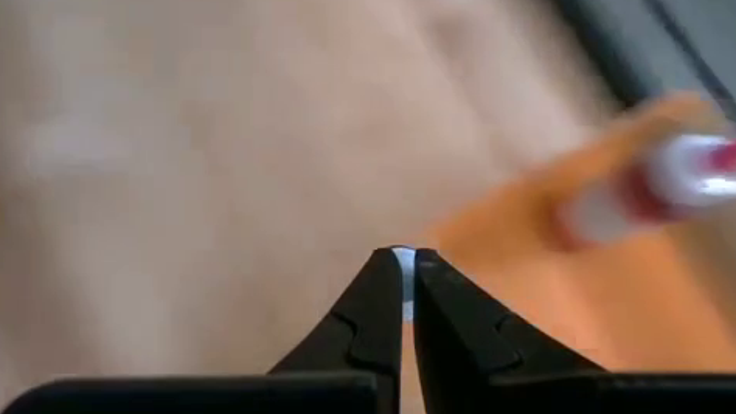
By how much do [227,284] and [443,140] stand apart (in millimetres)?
141

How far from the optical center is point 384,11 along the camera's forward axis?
0.300m

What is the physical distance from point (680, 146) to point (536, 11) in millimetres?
161

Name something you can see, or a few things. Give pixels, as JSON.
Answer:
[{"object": "tiny whitish bottle", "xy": [406, 286]}]

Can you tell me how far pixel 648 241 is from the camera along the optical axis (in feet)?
0.981

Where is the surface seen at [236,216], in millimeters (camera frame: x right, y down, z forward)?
(-64, 4, 246)

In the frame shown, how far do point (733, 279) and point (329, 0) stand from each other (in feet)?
0.963

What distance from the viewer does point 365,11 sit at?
0.297m

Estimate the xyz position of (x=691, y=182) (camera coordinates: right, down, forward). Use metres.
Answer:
(0.131, -0.010, 0.205)

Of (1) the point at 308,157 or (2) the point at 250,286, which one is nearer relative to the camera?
(2) the point at 250,286

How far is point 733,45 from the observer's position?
1.457 m

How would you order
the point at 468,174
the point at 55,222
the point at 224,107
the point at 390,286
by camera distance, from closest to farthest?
1. the point at 390,286
2. the point at 55,222
3. the point at 224,107
4. the point at 468,174

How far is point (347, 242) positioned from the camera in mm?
256

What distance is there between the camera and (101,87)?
24.6cm

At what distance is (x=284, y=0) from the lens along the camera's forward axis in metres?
0.285

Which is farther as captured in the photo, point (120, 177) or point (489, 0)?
point (489, 0)

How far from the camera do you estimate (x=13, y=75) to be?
0.237 m

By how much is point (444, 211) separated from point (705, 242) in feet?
0.551
